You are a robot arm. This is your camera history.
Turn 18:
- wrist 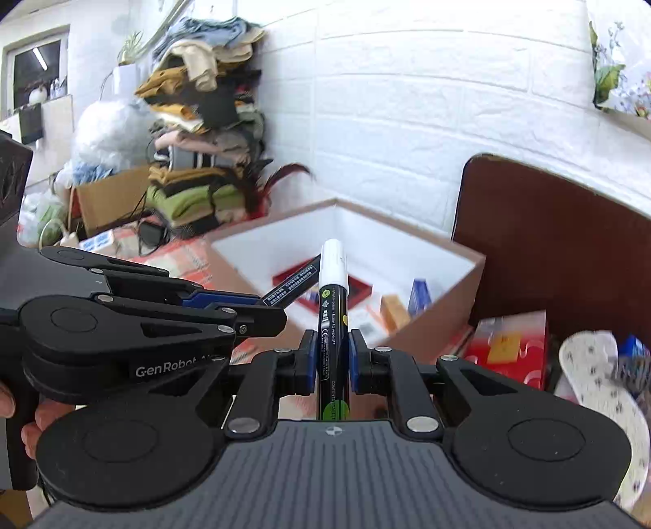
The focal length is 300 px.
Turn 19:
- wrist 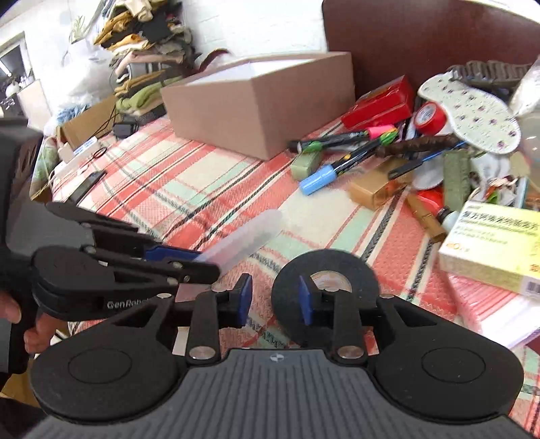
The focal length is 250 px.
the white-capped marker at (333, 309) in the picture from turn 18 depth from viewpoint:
14.0 cm
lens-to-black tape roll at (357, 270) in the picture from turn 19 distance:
17.8 cm
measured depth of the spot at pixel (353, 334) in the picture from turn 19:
6.5 cm
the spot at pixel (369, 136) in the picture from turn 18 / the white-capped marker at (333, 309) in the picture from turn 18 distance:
42.2 cm
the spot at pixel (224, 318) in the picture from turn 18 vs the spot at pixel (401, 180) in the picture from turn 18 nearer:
the spot at pixel (224, 318) in the picture from turn 18
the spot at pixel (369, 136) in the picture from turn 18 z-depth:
48.3 cm
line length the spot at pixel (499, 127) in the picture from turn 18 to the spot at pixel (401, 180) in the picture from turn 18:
18.6 cm
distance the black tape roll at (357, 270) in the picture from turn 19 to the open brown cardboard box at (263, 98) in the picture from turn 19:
23.6 cm
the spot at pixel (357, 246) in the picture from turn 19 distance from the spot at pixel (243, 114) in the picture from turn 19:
22.6 cm
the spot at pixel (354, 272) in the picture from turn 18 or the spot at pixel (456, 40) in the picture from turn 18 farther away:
the spot at pixel (354, 272) in the picture from turn 18
